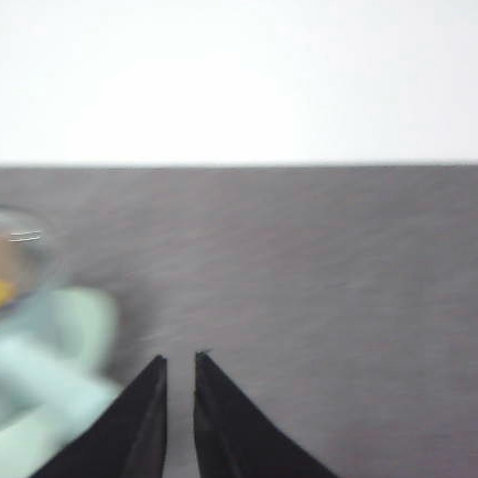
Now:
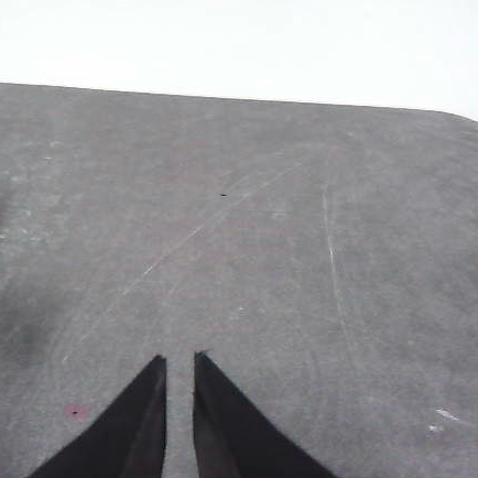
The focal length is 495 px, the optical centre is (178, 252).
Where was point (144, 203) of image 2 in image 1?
[266, 298]
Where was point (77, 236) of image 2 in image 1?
[213, 335]
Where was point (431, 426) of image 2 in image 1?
out of view
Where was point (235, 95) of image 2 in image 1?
[344, 163]
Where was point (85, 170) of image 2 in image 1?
[213, 262]
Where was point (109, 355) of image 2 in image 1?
hidden
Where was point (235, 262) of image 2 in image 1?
[348, 363]
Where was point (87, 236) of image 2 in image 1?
[220, 335]
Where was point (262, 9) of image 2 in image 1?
[369, 88]
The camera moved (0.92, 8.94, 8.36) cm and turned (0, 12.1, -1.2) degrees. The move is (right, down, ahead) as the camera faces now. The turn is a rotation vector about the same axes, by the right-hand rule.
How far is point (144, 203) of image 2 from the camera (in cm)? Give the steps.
Same point in image 1: (266, 298)
Lens distortion: small
Corrected for the turn = (266, 298) rotated by (0, -12.1, 1.2) degrees = (160, 298)
Shift in y = 298 - 203 = 95 px
Pixels from centre = 298 - 252 = 46 px
Depth = (focal length × move down - pixels from centre × move ahead) / shift = (495 × 8.94 - 46 × 8.36) / 95 = (4425.3 - 384.56) / 95 = 4040.74 / 95 = 42.5 cm
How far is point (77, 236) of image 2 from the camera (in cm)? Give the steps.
Same point in image 1: (213, 335)
Lens distortion: small
Corrected for the turn = (213, 335) rotated by (0, -12.1, 1.2) degrees = (106, 335)
Shift in y = 335 - 236 = 99 px
Pixels from centre = 335 - 252 = 83 px
Depth = (focal length × move down - pixels from centre × move ahead) / shift = (495 × 8.94 - 83 × 8.36) / 99 = (4425.3 - 693.88) / 99 = 3731.42 / 99 = 37.7 cm
